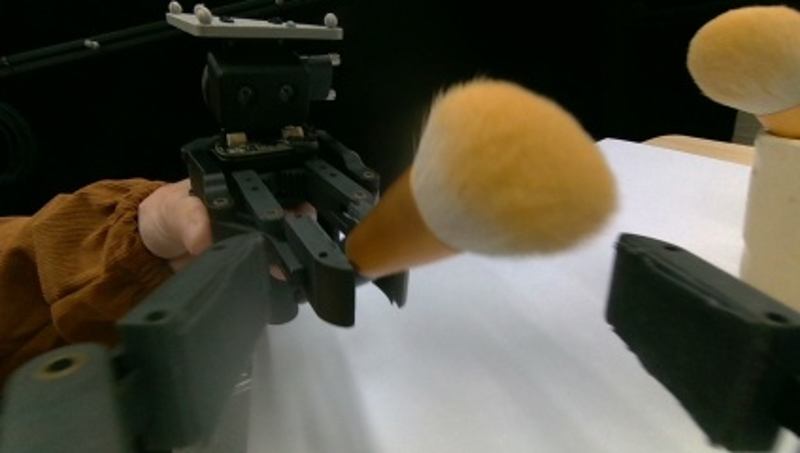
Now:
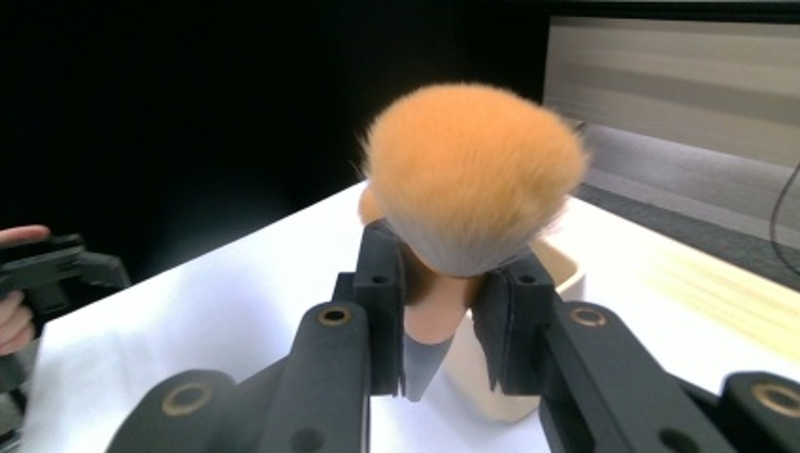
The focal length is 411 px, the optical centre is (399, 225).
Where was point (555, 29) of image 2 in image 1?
hidden
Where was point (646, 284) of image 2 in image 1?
out of view
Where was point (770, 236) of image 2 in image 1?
out of view
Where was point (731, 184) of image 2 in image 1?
out of view
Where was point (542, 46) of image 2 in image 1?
hidden
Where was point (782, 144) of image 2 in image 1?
out of view
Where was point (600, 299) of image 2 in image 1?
out of view
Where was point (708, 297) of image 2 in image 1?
out of view
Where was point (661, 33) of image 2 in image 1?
out of view
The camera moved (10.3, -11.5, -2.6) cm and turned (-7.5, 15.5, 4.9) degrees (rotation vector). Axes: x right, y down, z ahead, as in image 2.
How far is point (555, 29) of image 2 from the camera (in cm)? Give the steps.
Match in image 1: hidden, so can't triangulate
Depth by eye: about 144.0 cm
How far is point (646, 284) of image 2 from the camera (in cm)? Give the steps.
Match in image 1: out of view, so can't triangulate
Depth by eye: about 38.2 cm
